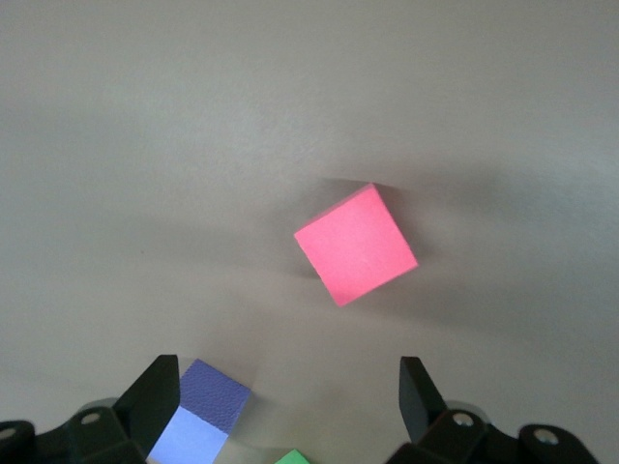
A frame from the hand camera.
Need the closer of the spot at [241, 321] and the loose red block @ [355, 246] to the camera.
the loose red block @ [355, 246]

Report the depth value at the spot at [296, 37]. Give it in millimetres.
284 mm

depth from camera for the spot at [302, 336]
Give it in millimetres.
332 mm

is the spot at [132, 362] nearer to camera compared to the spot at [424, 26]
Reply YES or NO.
NO

